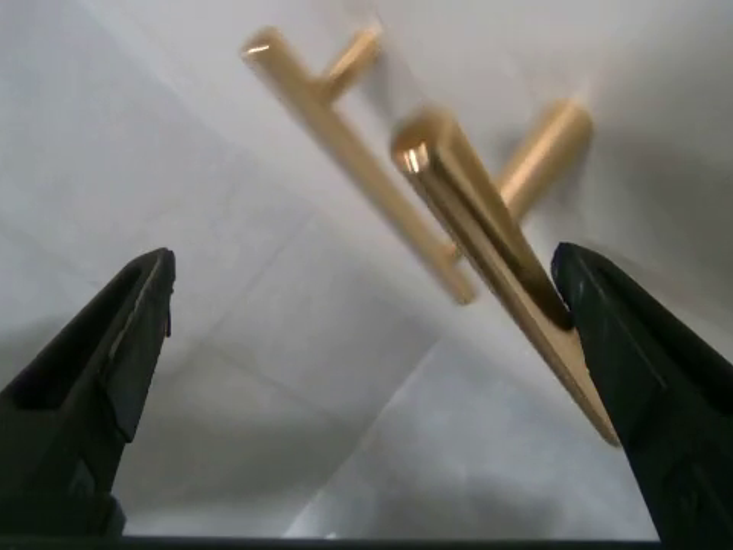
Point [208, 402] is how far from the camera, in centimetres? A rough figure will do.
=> Estimated at 70 centimeters.
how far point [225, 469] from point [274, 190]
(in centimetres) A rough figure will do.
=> approx 47 centimeters
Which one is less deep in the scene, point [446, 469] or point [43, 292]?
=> Point [43, 292], I think.
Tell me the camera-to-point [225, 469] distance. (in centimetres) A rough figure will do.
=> I'd estimate 78 centimeters.
